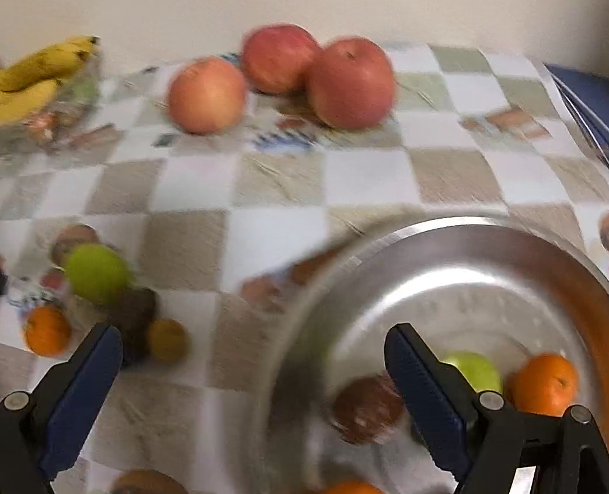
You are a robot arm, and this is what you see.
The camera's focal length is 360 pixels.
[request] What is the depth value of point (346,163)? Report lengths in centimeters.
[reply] Roughly 25.8 centimeters
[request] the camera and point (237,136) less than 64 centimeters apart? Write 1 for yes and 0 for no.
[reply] 1
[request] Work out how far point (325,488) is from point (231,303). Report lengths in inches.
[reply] Roughly 4.7 inches
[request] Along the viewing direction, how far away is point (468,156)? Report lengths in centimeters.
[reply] Roughly 25.3 centimeters
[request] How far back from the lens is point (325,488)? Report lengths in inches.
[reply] Roughly 5.9 inches
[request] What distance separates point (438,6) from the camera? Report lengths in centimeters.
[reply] Roughly 31.9 centimeters
